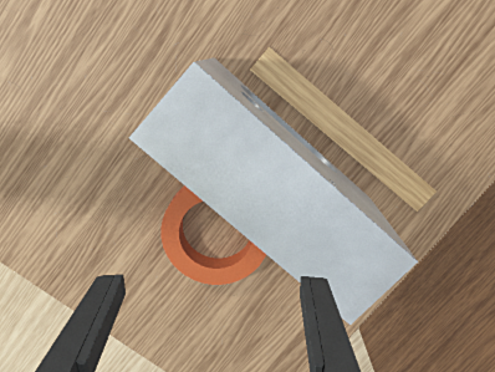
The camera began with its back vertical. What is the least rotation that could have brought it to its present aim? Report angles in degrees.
73
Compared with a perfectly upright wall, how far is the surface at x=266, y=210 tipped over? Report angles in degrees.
90
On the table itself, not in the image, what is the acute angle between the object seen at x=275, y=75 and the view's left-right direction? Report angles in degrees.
40
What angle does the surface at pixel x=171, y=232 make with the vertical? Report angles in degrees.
90
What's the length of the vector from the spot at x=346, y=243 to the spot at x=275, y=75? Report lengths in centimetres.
18.7
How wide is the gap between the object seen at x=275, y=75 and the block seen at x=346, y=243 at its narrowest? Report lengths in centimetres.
1.5
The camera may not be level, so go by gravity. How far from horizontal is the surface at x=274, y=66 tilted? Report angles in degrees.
0
